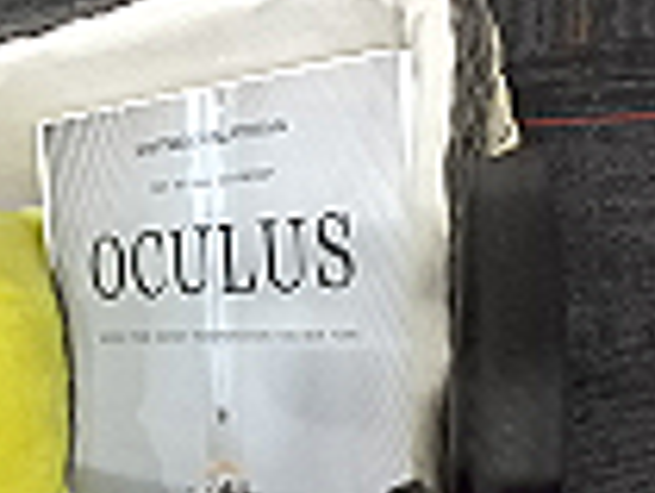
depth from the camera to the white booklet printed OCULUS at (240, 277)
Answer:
0.206 m
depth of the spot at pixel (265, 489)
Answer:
0.205 m
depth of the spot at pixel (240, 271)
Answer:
0.206 m
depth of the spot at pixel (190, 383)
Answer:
0.220 m
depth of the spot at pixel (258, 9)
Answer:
0.191 m
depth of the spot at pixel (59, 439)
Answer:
0.240 m
